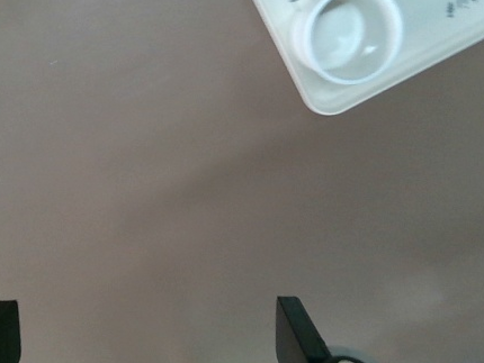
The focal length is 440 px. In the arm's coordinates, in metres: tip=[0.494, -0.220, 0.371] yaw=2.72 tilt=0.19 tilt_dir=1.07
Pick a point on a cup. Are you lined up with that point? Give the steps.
Cup: at (348, 33)
Spot straight below the gripper: (173, 109)
Gap right in the image ~ 0.202 m
Gap up in the image ~ 0.087 m
Image right, in the arm's axes = (cos(yaw), sin(yaw)) = (cos(2.72), sin(2.72)) = (-0.912, 0.409)
Image up, in the arm's axes = (-sin(yaw), cos(yaw)) = (-0.409, -0.912)
Move = gap right * image right + gap up * image up = 0.202 * (-0.912, 0.409) + 0.087 * (-0.409, -0.912) = (-0.220, 0.003) m
Goal = tip + move = (0.494, -0.220) + (-0.220, 0.003) = (0.274, -0.217) m
Distance to move = sqrt((-0.220)**2 + 0.003**2) = 0.220 m
Lined up (within 0.02 m)? 0.220 >= 0.02, so no
